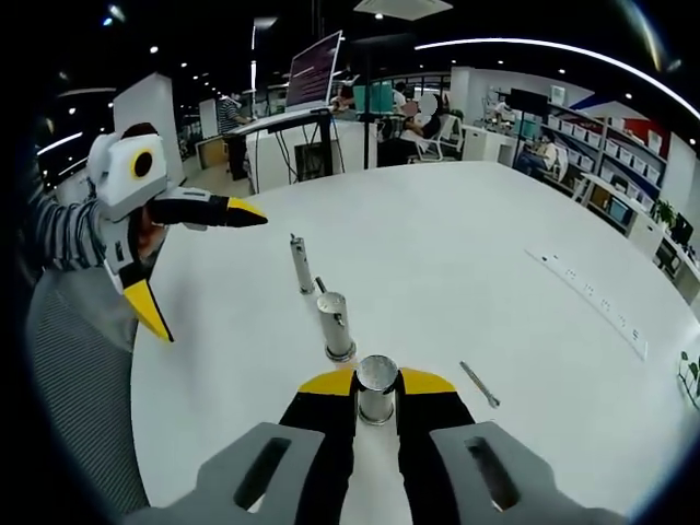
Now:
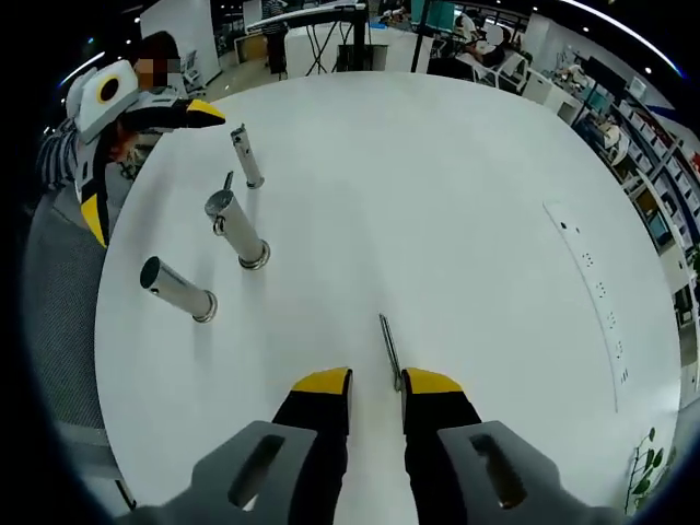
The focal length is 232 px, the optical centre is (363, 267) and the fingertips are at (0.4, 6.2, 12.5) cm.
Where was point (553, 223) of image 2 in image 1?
[536, 260]
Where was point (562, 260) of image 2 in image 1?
[551, 283]
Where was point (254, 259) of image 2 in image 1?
[344, 352]
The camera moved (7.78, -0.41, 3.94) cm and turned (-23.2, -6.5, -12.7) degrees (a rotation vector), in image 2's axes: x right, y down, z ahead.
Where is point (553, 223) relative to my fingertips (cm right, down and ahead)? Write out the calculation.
Match in image 1: (536, 260)
Lens distortion: too large to triangulate
Depth ≈ 20.1 cm
Right of the camera ≈ 22.4 cm
Down from the camera ≈ -5.2 cm
Offset = (right, down, depth) - fingertips = (22.4, -5.2, 20.1) - (0.4, 6.2, 12.5) = (22.0, -11.4, 7.6) cm
If I closed now, would that point be between the fingertips? no
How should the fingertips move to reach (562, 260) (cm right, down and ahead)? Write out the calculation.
Match in image 1: (551, 283)
Lens distortion: too large to triangulate
Depth ≈ 17.9 cm
Right of the camera ≈ 21.2 cm
Down from the camera ≈ -0.7 cm
Offset = (right, down, depth) - fingertips = (21.2, -0.7, 17.9) - (0.4, 6.2, 12.5) = (20.8, -6.9, 5.4) cm
If I closed now, would that point be between the fingertips? no
